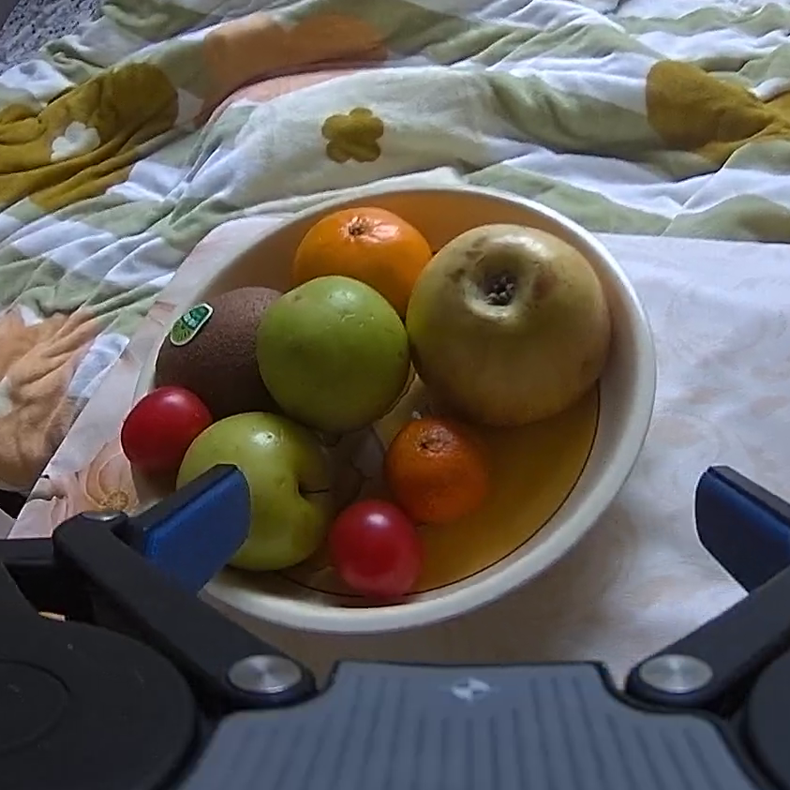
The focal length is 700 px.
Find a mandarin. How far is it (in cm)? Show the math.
Position in the image: (438, 471)
Edge pixels: (399, 433), (476, 510)
Apparent size = sqrt((476 - 399)**2 + (510 - 433)**2) = 109 px
True size ~ 3.5 cm
Depth = focal length * true size / apparent size = 700 * 3.5 / 109 = 22.5 cm
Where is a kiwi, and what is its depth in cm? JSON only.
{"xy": [220, 350], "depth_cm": 24.3}
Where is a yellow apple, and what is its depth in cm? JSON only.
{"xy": [511, 326], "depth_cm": 21.6}
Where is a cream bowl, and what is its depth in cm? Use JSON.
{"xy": [633, 331], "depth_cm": 23.8}
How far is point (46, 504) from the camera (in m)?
0.255
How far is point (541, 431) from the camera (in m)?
0.243
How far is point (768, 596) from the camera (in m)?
0.069
